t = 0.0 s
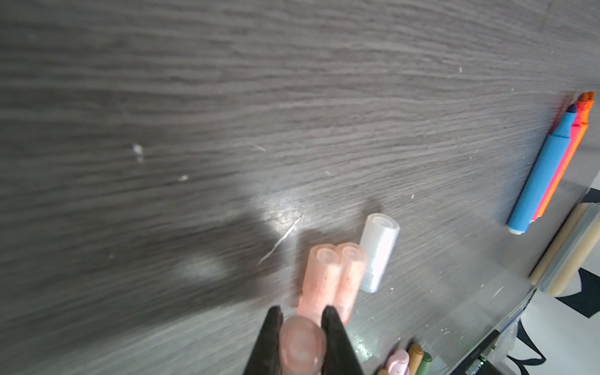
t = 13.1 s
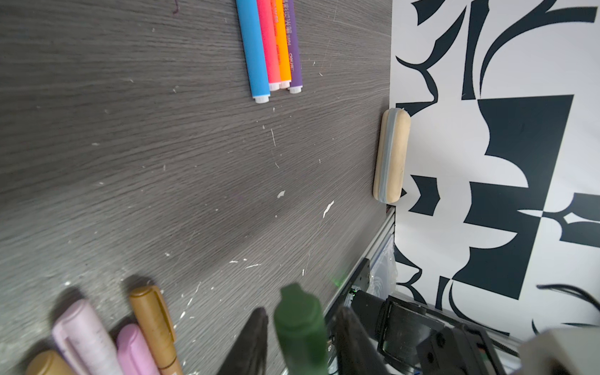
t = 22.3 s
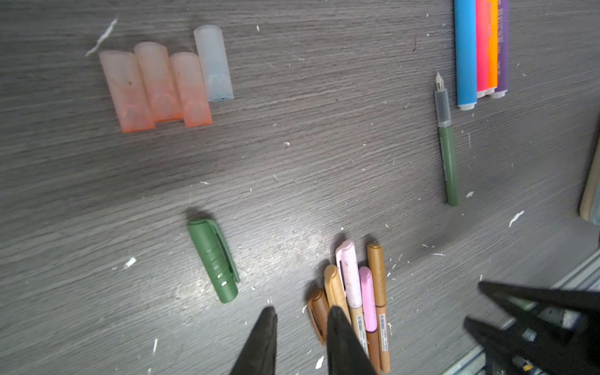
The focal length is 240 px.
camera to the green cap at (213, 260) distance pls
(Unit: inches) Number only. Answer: 6.0
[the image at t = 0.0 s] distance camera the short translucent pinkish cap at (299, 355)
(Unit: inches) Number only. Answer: 2.8
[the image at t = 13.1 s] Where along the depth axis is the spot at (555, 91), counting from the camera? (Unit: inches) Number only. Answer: 16.4
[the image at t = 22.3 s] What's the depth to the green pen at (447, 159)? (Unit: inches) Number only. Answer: 9.3
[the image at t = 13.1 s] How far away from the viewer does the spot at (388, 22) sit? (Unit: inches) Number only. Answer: 17.8
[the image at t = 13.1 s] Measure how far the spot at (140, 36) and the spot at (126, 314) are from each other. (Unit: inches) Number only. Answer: 6.1
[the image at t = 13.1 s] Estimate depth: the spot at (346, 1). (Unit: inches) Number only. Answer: 12.5
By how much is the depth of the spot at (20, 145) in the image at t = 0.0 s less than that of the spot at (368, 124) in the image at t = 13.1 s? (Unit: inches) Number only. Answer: 15.3
